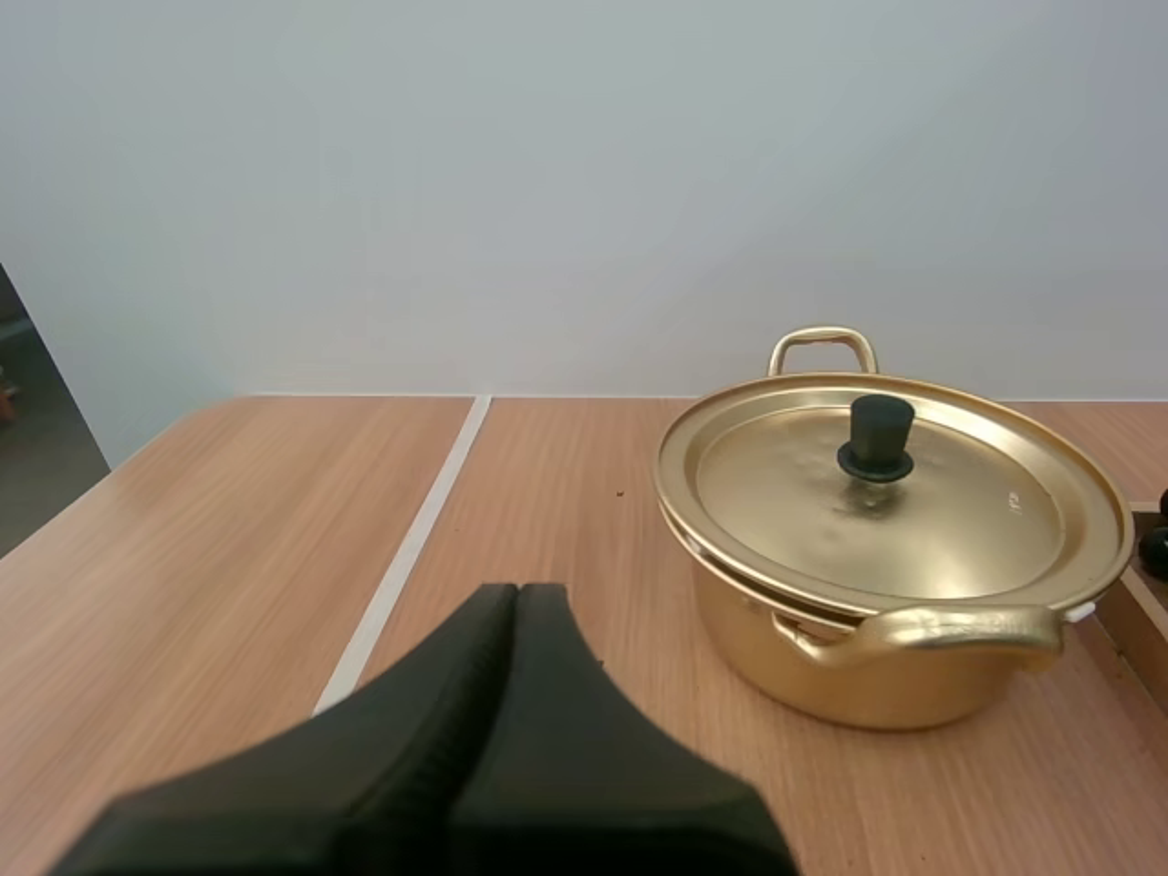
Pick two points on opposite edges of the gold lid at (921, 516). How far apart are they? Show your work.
Physical size ~ 16.8 cm
Edges: (695, 404), (1089, 600)
Size in pixels = sqrt((1089 - 695)**2 + (600 - 404)**2) = 440 px
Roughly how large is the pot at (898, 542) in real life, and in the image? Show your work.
Physical size ~ 16.0 cm
Edges: (664, 438), (1062, 639)
Size in pixels = sqrt((1062 - 664)**2 + (639 - 438)**2) = 446 px
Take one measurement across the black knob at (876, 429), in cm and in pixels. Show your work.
Physical size ~ 3.3 cm
Edges: (876, 395), (876, 482)
Size in pixels = 482 - 395 = 87 px
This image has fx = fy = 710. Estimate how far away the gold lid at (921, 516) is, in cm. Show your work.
Depth = focal length * physical size / size in pixels = 710 * 16.8 / 440 = 27.1 cm
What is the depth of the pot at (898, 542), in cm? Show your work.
Depth = focal length * physical size / size in pixels = 710 * 16.0 / 446 = 25.5 cm
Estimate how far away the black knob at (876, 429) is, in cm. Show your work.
Depth = focal length * physical size / size in pixels = 710 * 3.3 / 87 = 26.9 cm
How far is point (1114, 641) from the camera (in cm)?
28.9
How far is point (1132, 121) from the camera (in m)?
0.379
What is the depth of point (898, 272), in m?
0.436
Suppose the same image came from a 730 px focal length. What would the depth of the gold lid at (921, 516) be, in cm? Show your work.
Depth = focal length * physical size / size in pixels = 730 * 16.8 / 440 = 27.9 cm
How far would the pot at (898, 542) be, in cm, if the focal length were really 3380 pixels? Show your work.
Depth = focal length * physical size / size in pixels = 3380 * 16.0 / 446 = 121.3 cm
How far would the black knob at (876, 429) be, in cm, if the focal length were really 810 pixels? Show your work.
Depth = focal length * physical size / size in pixels = 810 * 3.3 / 87 = 30.7 cm
